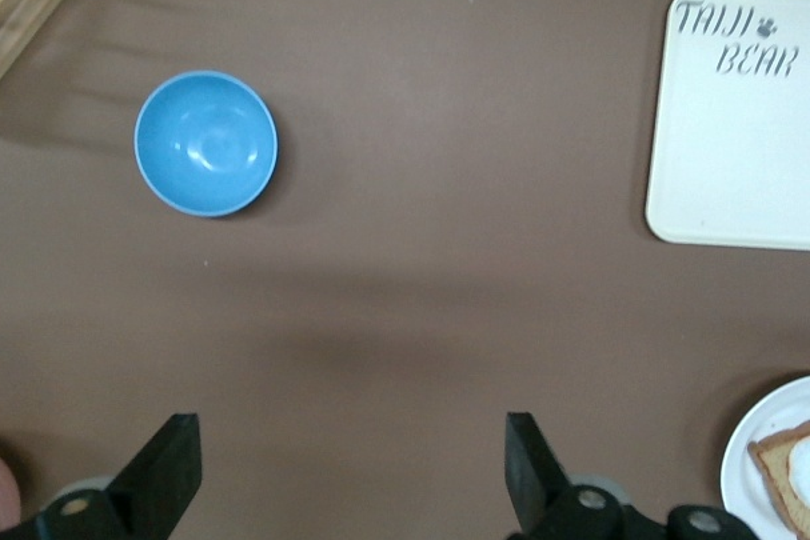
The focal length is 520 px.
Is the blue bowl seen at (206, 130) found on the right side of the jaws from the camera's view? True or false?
False
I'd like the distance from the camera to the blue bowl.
51.6 centimetres
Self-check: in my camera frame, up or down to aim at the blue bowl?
Up
